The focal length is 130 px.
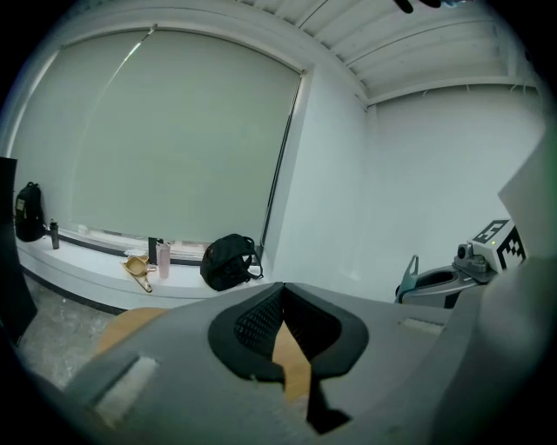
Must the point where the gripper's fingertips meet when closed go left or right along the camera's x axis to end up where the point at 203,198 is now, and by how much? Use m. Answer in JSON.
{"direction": "left", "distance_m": 0.568}

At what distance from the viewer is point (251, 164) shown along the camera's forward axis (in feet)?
3.298

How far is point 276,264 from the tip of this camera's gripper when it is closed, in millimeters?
937

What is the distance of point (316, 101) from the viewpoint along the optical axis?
3.070ft

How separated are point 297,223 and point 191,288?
0.885 meters

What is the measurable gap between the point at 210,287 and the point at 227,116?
1.269 meters

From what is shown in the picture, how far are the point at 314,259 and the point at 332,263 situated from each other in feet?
1.073

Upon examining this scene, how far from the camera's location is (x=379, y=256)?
47.74 inches

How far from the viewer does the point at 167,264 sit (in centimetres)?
70.4

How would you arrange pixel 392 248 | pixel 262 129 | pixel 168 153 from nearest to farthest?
pixel 168 153
pixel 262 129
pixel 392 248

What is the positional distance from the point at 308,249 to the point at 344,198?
25.65 inches

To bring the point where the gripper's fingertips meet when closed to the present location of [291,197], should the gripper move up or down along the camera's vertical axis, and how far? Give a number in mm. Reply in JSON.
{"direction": "up", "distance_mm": 219}

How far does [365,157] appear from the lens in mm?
1411

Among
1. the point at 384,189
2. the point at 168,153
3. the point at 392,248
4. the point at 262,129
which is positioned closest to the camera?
the point at 168,153

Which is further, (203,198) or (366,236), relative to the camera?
(366,236)

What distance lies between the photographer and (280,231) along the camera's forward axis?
982mm

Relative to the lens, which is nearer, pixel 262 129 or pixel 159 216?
pixel 159 216

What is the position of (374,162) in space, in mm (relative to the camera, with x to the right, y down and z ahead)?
(1156, -710, 1334)

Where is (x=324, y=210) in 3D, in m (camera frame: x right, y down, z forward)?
(0.397, -0.082, 1.153)

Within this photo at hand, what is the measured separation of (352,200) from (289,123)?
1041 mm

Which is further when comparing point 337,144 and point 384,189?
point 384,189

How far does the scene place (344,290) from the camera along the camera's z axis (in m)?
1.471

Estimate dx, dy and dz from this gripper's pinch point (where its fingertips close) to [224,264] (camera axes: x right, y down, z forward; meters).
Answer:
(-0.349, 0.220, 0.633)

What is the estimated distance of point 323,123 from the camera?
3.311 ft

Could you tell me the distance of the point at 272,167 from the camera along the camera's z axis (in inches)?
43.34

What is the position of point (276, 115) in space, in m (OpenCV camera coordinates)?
(-0.035, -0.956, 1.013)

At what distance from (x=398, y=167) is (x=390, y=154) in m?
0.198
